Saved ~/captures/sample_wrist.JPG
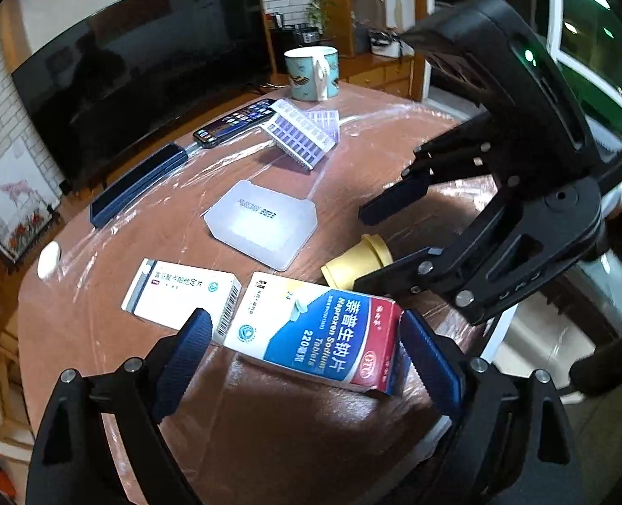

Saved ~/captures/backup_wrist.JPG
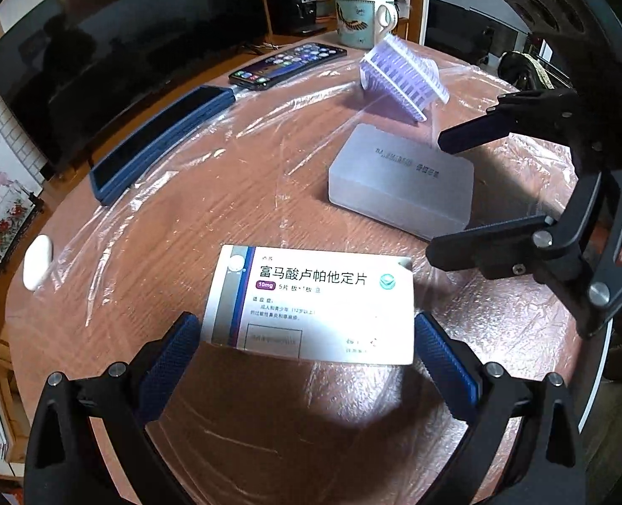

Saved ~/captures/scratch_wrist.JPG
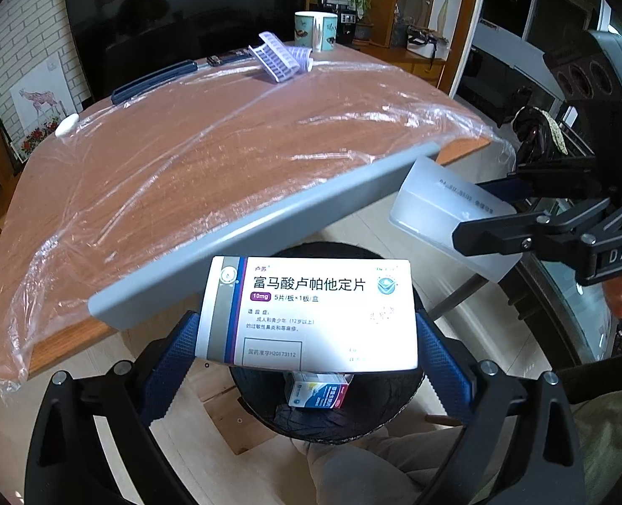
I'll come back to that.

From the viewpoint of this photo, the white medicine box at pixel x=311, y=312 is 4.0 inches away.
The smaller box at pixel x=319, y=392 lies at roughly 12.2 inches from the camera.
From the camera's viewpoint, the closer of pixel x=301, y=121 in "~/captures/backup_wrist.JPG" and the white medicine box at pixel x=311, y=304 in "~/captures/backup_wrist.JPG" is the white medicine box at pixel x=311, y=304 in "~/captures/backup_wrist.JPG".
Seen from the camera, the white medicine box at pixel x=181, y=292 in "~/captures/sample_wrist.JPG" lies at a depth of 6.6 inches.
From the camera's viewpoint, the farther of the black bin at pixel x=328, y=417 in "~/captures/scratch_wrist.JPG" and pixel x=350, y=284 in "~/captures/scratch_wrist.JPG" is the black bin at pixel x=328, y=417 in "~/captures/scratch_wrist.JPG".
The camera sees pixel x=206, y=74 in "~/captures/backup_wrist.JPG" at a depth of 36.0 inches.
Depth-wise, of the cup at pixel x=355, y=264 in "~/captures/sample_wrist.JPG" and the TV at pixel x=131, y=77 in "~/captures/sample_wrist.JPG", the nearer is the cup.
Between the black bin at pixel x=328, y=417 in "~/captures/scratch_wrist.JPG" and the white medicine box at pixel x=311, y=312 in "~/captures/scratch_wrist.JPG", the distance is 10.1 inches.
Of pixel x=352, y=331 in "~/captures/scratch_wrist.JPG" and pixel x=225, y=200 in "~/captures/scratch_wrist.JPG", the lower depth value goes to pixel x=352, y=331 in "~/captures/scratch_wrist.JPG".
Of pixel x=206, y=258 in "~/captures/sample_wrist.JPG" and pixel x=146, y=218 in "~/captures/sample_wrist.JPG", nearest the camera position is pixel x=206, y=258 in "~/captures/sample_wrist.JPG".
